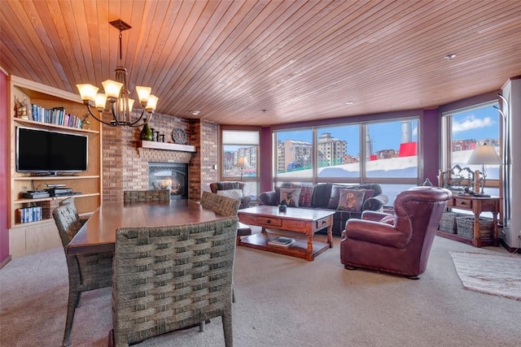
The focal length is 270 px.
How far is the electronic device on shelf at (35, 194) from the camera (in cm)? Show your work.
Edge pixels: (21, 195), (49, 194)
Actual size ≈ 39.6 cm
Size in pixels = √((49 - 21)² + (195 - 194)²) = 28 px
Distance = focal length · actual size / size in pixels = 270 · 39.6 / 28 = 381.9 cm
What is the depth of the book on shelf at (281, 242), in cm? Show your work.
Edge pixels: (270, 240), (294, 243)
Actual size ≈ 32.8 cm
Size in pixels = √((294 - 270)² + (243 - 240)²) = 24 px
Distance = focal length · actual size / size in pixels = 270 · 32.8 / 24 = 369.0 cm
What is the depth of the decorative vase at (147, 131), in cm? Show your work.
Edge pixels: (147, 122), (147, 140)
Actual size ≈ 36.0 cm
Size in pixels = 140 - 122 = 18 px
Distance = focal length · actual size / size in pixels = 270 · 36.0 / 18 = 540.0 cm
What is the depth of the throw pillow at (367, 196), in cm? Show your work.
Edge pixels: (373, 189), (363, 202)
Actual size ≈ 28.5 cm
Size in pixels = √((373 - 363)² + (202 - 189)²) = 16 px
Distance = focal length · actual size / size in pixels = 270 · 28.5 / 16 = 480.9 cm
